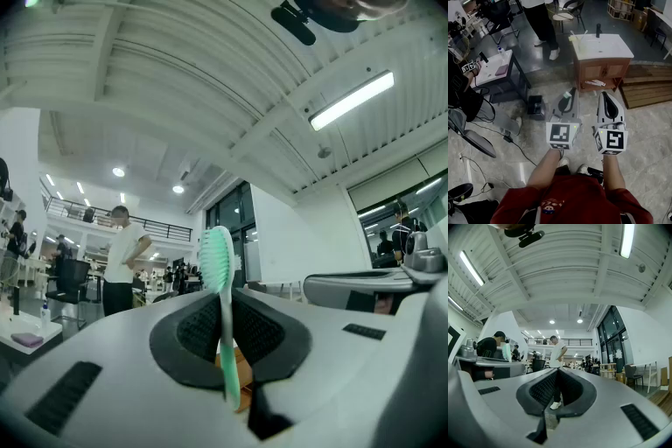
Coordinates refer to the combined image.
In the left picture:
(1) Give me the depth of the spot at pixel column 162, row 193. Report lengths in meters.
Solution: about 6.200 m
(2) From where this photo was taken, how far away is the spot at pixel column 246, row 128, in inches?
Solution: about 55.4 in
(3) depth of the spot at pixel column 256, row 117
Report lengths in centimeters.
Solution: about 127.6 cm
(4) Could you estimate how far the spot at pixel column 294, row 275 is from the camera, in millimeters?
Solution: about 2503 mm
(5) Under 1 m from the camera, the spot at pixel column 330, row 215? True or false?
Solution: false
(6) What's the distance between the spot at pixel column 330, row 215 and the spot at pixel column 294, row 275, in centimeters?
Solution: about 144.0 cm
